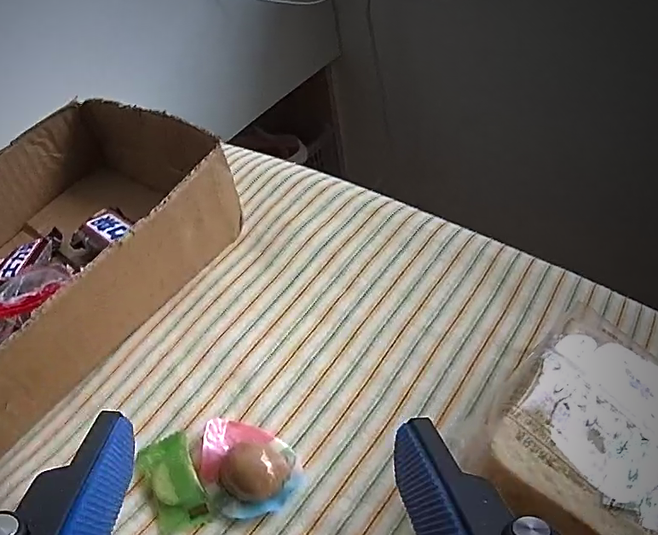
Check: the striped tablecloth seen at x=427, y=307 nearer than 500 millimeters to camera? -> Yes.
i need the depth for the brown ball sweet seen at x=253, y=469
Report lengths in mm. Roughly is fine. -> 197 millimeters.
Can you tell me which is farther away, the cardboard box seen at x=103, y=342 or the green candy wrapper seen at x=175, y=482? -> The cardboard box.
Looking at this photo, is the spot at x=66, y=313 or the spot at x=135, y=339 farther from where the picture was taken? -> The spot at x=135, y=339.
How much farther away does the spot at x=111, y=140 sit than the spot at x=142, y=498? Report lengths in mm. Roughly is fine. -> 153 millimeters.
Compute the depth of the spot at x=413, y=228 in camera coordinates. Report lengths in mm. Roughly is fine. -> 298 millimeters.
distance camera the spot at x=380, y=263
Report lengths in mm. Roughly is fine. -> 283 millimeters.
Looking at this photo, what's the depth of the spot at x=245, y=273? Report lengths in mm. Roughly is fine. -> 290 millimeters.
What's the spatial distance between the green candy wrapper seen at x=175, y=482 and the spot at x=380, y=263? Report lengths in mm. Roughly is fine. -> 153 millimeters.
